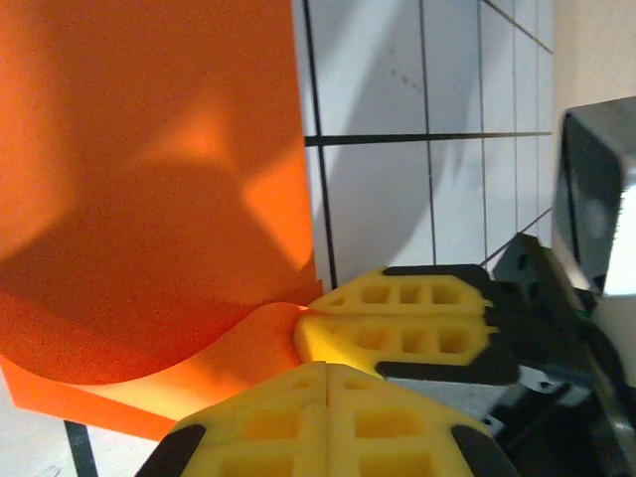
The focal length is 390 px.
Which is farther from the spot the photo was taken from, pixel (320, 384) or pixel (547, 38)?
A. pixel (547, 38)
B. pixel (320, 384)
A.
Tell me if pixel (41, 274) is farther away than pixel (530, 263).
A. No
B. Yes
A.
If I drew a straight line from pixel (547, 38) to pixel (100, 30), how long would it be?
A. 42.3 inches
B. 15.2 inches
C. 21.4 inches
D. 30.1 inches
C.
Tell me if pixel (69, 428) is beyond 8 inches from the camera.
A. Yes
B. No
B.
Estimate how far pixel (131, 212) lies from pixel (69, 428) in the physical scene.
A. 3.9 inches
B. 2.0 inches
B.
